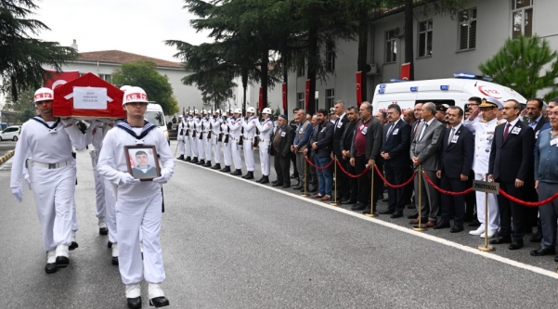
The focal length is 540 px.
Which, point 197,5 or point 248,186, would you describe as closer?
point 248,186

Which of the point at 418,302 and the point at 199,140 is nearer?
the point at 418,302

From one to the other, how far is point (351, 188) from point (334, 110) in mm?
2426

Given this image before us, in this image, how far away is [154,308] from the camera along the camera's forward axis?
16.4ft

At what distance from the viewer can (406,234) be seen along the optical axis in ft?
27.0

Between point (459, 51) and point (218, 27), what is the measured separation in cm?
1317

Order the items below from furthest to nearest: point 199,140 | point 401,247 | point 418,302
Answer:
point 199,140
point 401,247
point 418,302

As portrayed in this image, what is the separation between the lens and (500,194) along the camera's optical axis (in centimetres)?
770

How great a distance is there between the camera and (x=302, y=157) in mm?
13243

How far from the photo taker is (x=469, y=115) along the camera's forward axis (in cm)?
934

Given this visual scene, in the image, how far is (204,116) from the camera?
843 inches

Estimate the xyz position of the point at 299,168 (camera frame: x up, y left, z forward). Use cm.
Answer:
(-35, -51, 1349)

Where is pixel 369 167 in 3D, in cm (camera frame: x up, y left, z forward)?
(-25, -173, 1038)

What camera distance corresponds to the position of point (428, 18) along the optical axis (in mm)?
27335

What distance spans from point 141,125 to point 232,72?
29.5m

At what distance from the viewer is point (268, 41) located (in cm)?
2919

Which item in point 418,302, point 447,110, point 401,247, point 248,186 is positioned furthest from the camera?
point 248,186

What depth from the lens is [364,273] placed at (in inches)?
237

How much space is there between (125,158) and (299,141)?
8398mm

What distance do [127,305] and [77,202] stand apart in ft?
22.5

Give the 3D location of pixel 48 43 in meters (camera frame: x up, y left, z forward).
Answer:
(7.09, 14.66, 34.66)

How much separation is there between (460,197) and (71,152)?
5787 millimetres

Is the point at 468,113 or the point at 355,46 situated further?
the point at 355,46
